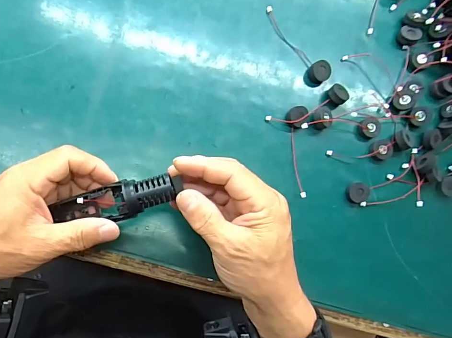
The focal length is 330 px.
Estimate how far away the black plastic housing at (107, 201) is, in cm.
28.1
